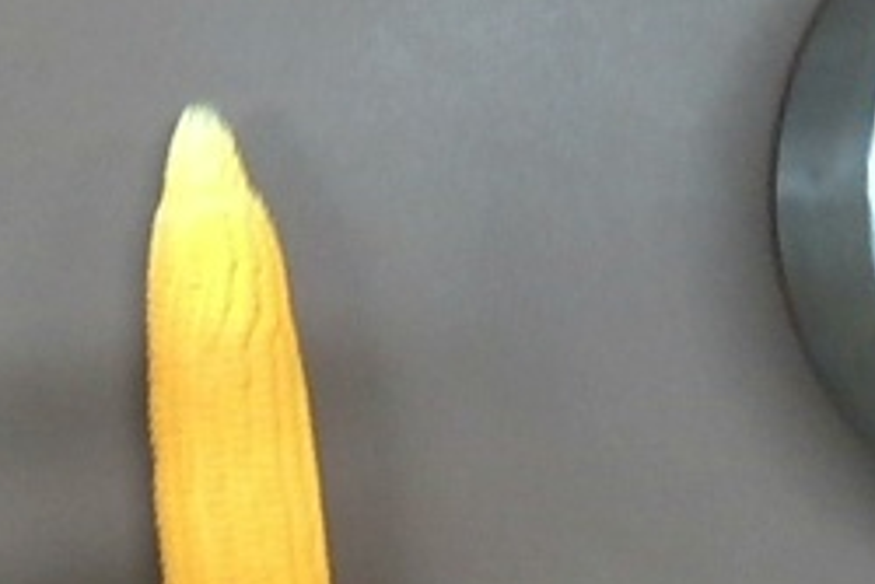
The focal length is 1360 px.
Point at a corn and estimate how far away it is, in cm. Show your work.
Location: (229, 400)
Opposite edges: (157, 456), (314, 441)
Apparent span = sqrt((314 - 157)^2 + (456 - 441)^2) = 158 px
True span: about 4.6 cm
Depth = focal length * true span / apparent span = 1360 * 4.6 / 158 = 39.6 cm
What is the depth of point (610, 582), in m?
0.438
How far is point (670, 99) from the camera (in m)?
0.426
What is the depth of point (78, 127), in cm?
42.9
